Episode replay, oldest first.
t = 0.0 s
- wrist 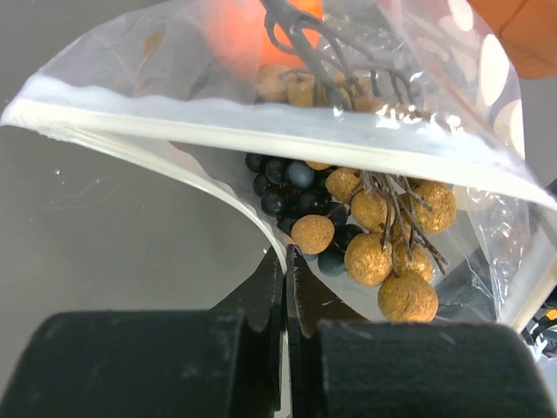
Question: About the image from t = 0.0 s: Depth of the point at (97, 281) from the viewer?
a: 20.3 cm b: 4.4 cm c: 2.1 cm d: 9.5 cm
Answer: a

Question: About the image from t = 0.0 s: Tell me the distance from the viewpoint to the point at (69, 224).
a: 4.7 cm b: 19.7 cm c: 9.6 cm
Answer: b

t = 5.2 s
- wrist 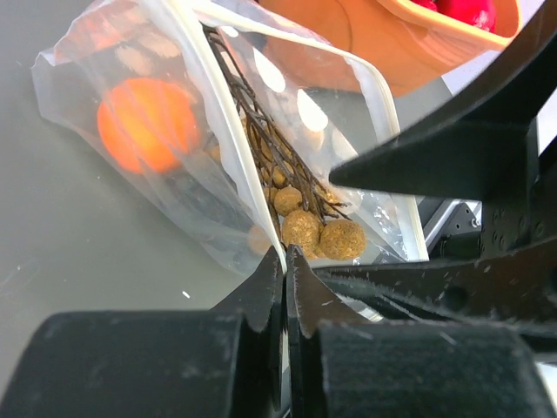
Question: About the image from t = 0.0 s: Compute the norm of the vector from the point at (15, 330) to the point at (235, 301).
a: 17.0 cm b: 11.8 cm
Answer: a

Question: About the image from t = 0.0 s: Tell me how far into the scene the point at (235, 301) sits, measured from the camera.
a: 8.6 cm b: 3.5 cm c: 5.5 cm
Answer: a

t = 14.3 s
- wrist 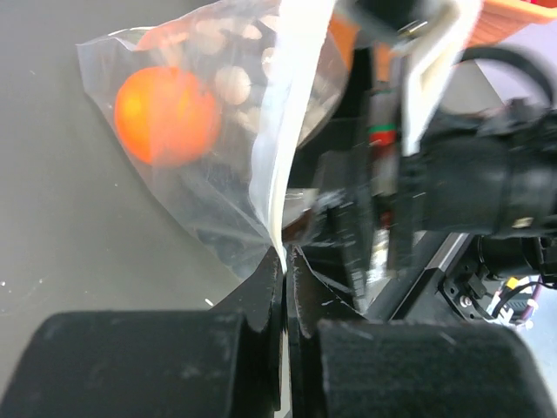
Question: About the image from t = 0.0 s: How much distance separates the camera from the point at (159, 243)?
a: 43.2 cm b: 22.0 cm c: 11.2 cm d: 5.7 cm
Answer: b

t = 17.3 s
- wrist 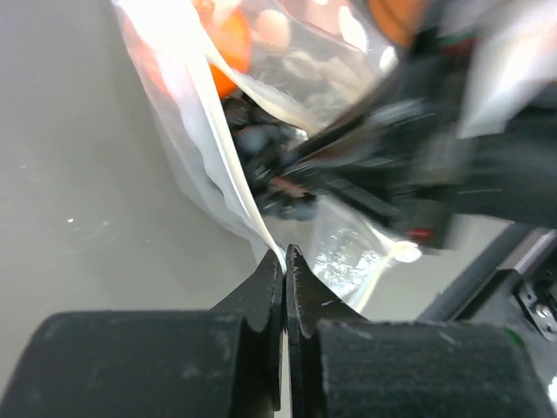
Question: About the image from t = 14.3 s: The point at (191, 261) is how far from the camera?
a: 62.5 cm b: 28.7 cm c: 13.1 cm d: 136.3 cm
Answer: b

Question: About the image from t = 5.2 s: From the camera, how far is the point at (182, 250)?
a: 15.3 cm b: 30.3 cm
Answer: b

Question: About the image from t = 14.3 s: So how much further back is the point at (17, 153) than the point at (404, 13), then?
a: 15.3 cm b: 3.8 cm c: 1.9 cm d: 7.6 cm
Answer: a

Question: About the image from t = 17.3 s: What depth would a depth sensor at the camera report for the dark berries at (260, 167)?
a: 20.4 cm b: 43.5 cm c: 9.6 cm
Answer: a

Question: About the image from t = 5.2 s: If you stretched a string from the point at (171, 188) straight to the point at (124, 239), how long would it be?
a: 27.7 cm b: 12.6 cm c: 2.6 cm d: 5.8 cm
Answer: d

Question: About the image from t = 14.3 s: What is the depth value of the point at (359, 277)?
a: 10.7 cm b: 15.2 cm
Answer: b

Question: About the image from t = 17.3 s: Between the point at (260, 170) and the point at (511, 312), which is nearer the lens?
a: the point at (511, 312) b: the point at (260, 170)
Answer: b

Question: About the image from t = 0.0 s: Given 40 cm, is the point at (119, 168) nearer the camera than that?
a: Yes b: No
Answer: a

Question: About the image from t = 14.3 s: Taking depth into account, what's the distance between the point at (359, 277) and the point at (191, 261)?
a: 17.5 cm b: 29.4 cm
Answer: a

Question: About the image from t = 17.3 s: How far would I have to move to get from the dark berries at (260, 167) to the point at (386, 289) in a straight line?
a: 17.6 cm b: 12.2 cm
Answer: a

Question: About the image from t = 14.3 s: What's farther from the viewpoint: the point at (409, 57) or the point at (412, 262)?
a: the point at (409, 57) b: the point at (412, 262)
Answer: b

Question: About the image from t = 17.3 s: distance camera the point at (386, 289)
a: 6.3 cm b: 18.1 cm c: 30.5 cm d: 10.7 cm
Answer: c

